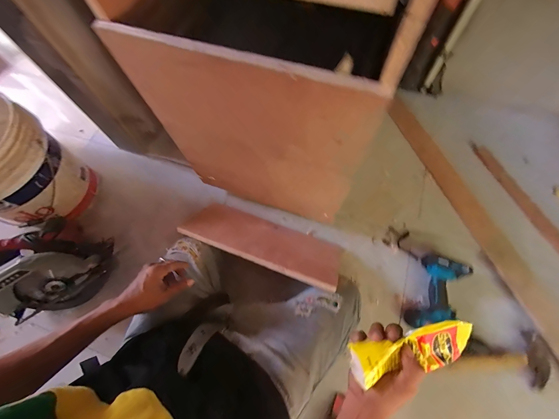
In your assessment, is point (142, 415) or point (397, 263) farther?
point (397, 263)

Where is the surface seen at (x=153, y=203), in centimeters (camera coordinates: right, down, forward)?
(-53.6, -2.7, 107.9)

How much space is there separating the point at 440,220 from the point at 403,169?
188 mm

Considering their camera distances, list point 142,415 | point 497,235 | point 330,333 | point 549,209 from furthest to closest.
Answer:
1. point 549,209
2. point 497,235
3. point 330,333
4. point 142,415

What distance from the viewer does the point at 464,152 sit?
91.5 centimetres

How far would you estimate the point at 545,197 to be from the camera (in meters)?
0.80

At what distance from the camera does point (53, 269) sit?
0.66 m

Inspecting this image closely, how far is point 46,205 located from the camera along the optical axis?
727 millimetres

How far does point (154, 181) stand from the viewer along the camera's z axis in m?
1.06

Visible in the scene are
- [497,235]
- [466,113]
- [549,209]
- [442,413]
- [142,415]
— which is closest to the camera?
[142,415]

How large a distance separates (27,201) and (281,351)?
2.541 feet

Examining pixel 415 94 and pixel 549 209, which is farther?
pixel 415 94

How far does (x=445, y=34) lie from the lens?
76.4cm

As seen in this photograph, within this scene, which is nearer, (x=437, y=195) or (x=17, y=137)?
(x=17, y=137)

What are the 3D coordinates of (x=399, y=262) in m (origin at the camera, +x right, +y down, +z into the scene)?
(0.350, 0.155, 0.739)

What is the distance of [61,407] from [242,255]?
40.5 centimetres

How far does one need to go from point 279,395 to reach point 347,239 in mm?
469

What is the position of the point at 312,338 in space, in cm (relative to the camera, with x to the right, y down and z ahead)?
(6.5, 25.6, 50.3)

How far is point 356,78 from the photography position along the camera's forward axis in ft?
1.02

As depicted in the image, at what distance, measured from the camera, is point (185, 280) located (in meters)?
0.51

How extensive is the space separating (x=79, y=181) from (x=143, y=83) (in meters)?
0.53

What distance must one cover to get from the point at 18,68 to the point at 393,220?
1.98 meters

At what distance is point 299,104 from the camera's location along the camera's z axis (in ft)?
1.23
